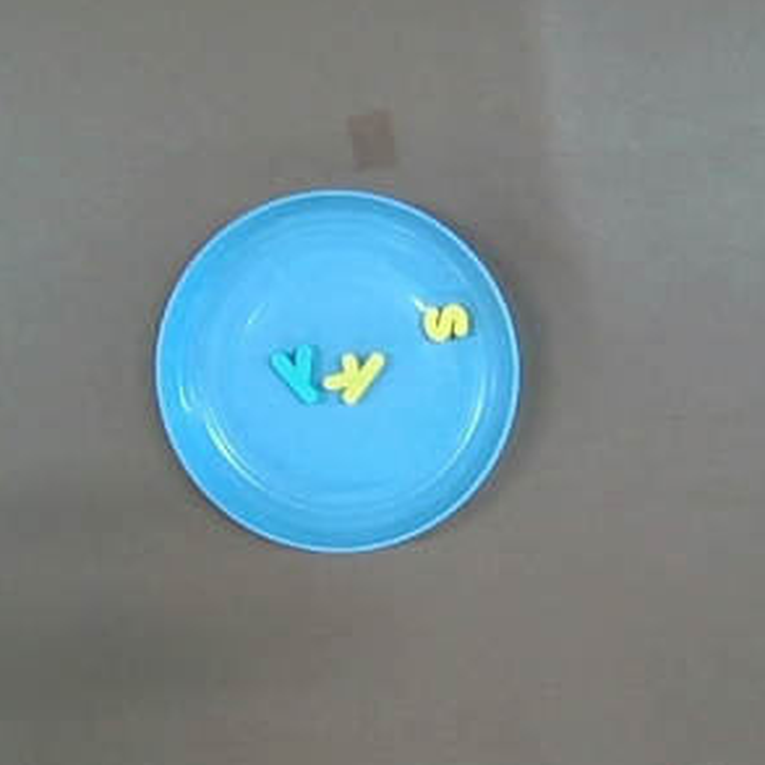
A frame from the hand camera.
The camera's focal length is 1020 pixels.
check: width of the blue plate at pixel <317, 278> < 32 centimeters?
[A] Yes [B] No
[A]
